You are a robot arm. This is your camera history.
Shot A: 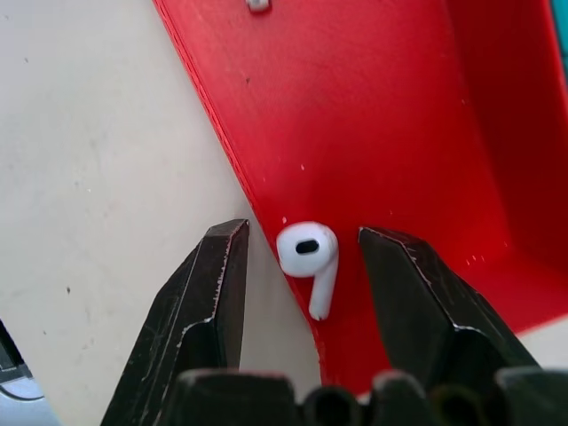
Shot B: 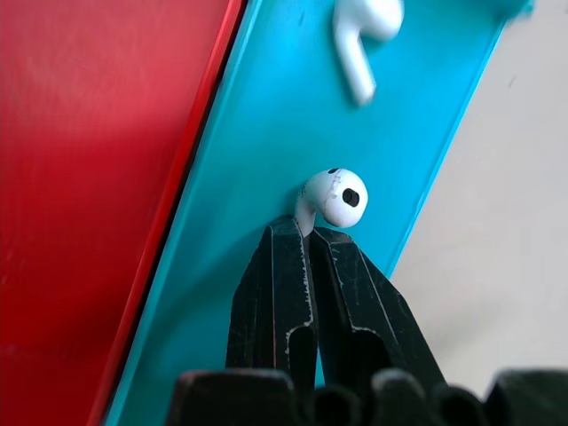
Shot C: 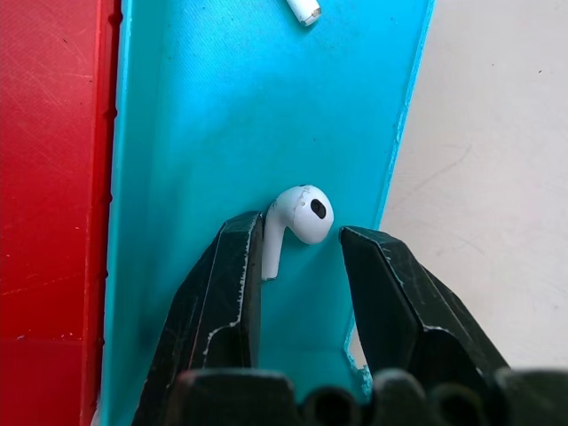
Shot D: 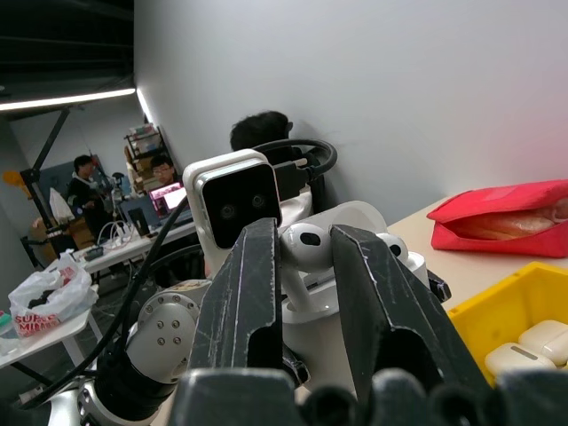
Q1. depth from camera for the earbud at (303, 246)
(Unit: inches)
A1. About 3.8 inches.

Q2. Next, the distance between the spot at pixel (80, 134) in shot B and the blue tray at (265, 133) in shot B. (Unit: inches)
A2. About 1.8 inches.

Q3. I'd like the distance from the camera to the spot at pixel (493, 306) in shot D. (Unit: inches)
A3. About 13.0 inches.

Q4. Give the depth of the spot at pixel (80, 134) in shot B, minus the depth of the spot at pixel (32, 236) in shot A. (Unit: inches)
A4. -0.8 inches.

